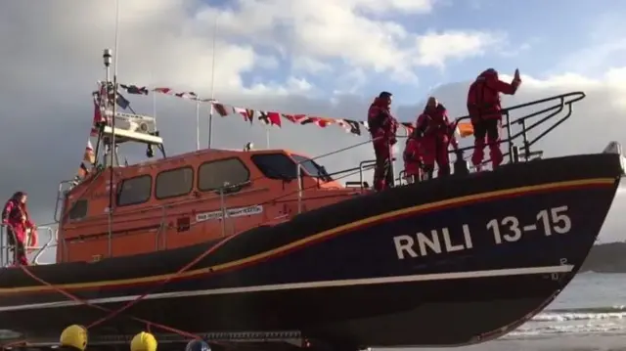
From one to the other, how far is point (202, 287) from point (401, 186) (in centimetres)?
230

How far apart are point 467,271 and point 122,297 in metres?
3.77

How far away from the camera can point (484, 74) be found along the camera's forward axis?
234 inches

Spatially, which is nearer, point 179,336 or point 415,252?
point 415,252

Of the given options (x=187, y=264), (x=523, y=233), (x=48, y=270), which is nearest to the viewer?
(x=523, y=233)

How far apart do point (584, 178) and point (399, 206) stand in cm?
153

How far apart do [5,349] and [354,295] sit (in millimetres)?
4084

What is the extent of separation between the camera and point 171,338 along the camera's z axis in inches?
268

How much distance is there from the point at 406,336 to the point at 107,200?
14.3 feet

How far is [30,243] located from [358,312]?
5461mm

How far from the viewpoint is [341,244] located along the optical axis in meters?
5.88

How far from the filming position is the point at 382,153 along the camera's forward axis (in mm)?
6586

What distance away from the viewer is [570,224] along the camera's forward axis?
527 cm

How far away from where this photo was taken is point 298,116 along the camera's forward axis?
9234 mm

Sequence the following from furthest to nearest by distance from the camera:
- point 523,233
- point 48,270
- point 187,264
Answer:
1. point 48,270
2. point 187,264
3. point 523,233

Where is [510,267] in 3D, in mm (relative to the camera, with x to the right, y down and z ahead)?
(1656, 772, 5422)

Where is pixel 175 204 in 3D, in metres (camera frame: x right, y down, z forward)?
(-1.61, 0.34, 7.57)

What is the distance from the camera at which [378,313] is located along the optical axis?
231 inches

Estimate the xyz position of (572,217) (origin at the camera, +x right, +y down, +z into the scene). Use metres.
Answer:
(2.12, 0.34, 5.27)

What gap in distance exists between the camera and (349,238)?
5.86 m

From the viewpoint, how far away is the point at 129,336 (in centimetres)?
715

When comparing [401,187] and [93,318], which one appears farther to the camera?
[93,318]
